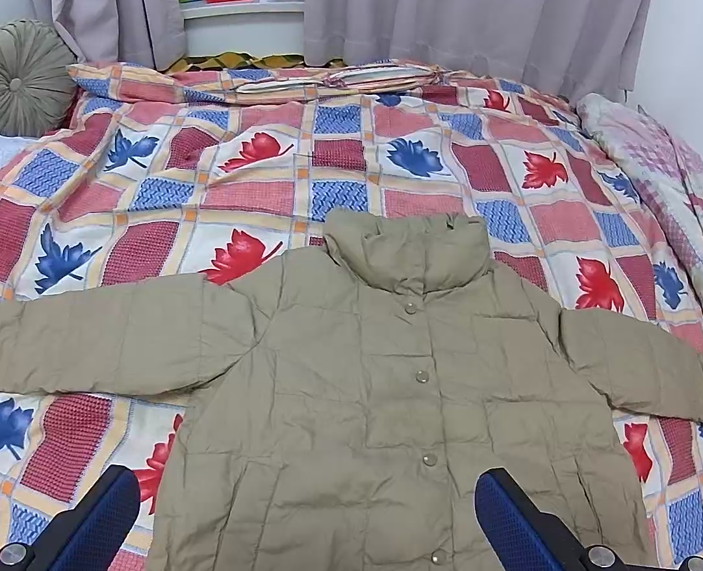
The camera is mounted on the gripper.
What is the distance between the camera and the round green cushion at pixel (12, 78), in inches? Approx. 24.0 inches
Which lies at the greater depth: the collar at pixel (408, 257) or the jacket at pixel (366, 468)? The collar
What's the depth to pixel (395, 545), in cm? Approx. 31.2 centimetres
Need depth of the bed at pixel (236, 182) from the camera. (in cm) Approx. 64.1 centimetres
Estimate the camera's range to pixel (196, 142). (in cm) Approx. 68.3 centimetres
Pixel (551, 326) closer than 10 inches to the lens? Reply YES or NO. NO
